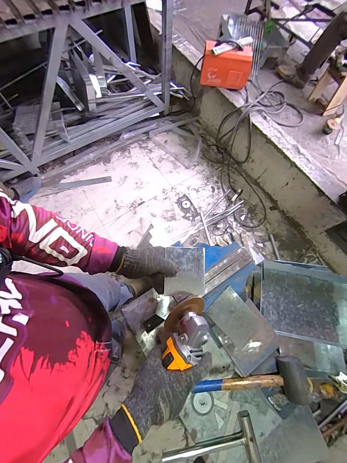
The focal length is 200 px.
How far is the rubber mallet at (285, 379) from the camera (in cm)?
54.6
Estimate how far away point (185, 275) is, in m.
0.46
